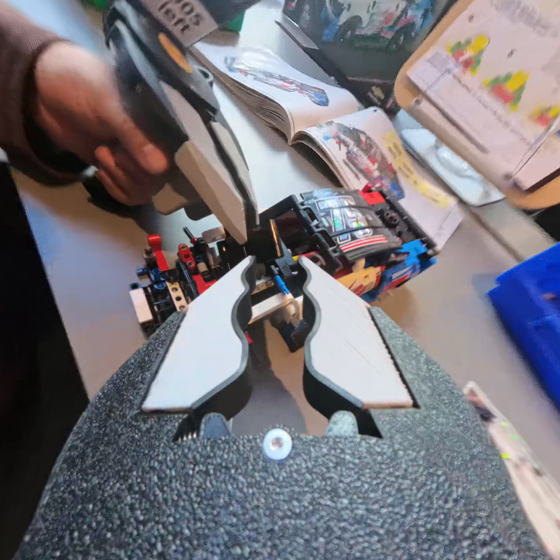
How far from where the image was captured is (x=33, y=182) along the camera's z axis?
21.4 cm

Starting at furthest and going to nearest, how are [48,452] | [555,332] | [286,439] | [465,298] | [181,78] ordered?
[465,298] → [555,332] → [48,452] → [181,78] → [286,439]

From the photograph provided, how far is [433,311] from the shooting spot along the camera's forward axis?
0.288 m

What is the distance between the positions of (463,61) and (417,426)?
0.584m

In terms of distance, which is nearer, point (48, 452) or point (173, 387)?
point (173, 387)

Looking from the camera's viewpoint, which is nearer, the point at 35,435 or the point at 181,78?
the point at 181,78

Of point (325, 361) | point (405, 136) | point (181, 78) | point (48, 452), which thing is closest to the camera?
point (325, 361)

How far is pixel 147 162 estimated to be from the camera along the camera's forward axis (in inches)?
6.24

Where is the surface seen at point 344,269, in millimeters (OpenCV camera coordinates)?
(55, -9, 210)

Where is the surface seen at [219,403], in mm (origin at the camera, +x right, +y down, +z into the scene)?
(-16, 33, 65)

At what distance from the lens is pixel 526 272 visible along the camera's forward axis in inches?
11.98

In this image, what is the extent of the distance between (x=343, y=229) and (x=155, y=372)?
6.73 inches

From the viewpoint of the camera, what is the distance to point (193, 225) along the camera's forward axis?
24.5 cm

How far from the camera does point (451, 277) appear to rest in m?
0.333

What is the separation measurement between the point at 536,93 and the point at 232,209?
1.691 ft

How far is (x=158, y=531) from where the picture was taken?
0.130ft

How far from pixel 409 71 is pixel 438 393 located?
1.895 ft

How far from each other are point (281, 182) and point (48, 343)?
0.295 meters

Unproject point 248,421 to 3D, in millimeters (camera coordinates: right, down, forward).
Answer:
(-22, 99, 172)

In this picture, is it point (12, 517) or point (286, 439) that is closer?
point (286, 439)

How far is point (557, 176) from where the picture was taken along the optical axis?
0.368 m

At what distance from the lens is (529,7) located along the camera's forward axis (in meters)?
0.368

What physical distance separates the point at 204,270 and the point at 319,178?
24.1cm
